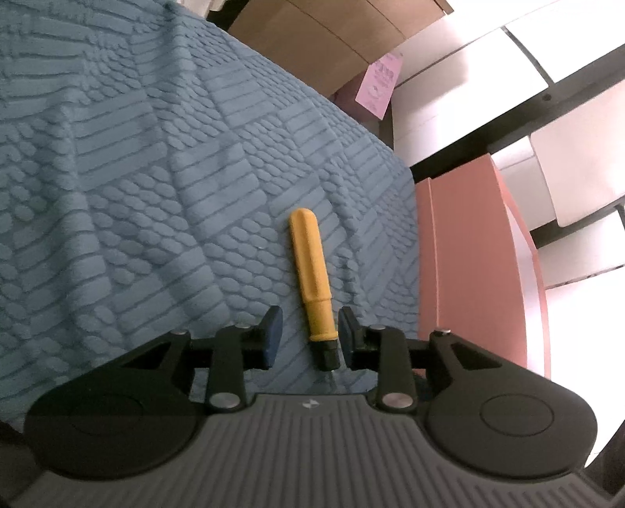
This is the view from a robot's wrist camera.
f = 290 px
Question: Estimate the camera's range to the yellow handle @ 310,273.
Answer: 20.2 cm.

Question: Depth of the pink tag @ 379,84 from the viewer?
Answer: 100.2 cm.

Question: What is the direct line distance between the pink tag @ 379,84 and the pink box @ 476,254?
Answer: 97.5 cm.

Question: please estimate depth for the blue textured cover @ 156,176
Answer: 16.3 cm.

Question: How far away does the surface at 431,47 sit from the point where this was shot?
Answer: 98.7 cm.

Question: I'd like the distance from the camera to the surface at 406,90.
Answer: 115.6 cm.

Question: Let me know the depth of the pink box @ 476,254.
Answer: 26.6 cm.

